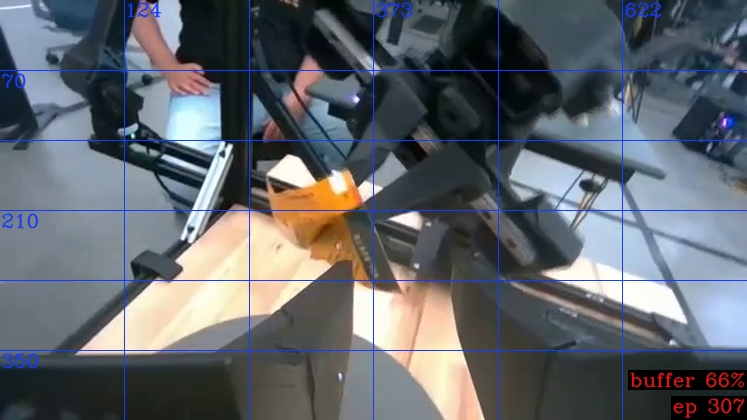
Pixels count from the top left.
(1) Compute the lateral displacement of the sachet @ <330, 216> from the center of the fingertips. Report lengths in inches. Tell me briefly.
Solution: Measured left/right from the fingertips, the sachet @ <330, 216> sits 0.9 inches to the left.
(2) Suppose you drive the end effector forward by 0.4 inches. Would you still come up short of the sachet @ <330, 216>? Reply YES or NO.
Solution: YES
